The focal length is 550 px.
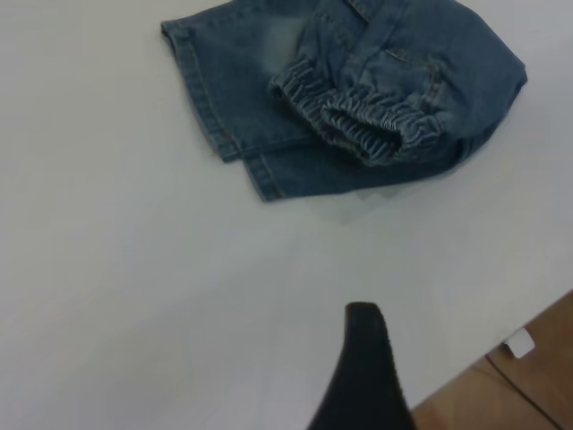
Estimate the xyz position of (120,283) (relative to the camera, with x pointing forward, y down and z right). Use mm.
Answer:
(447, 50, -139)

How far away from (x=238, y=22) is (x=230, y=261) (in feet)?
0.912

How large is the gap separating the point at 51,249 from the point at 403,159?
302 mm

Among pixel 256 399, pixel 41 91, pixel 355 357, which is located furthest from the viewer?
pixel 41 91

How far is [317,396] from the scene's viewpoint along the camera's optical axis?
41.2 cm

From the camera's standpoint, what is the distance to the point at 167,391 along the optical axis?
0.407 m

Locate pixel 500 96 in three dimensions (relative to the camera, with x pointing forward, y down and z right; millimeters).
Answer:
(505, -114, 190)

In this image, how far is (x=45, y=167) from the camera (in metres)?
0.500

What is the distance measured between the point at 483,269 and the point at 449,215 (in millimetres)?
57

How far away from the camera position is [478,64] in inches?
19.93

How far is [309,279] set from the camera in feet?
1.505

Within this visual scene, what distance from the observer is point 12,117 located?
526 mm

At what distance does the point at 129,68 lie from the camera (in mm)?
564

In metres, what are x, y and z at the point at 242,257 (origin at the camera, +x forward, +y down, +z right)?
(0.465, 0.031, -0.043)

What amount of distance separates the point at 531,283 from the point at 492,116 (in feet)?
0.491

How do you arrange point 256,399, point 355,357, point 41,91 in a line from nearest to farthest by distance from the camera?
point 355,357 → point 256,399 → point 41,91

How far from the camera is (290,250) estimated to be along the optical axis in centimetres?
47.1

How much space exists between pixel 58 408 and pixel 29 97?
30.5 cm

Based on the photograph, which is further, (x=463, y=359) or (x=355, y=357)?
(x=463, y=359)

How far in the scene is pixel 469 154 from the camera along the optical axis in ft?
1.659

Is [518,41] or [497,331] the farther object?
[518,41]

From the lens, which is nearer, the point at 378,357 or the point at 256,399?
the point at 378,357

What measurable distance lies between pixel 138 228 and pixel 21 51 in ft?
0.823
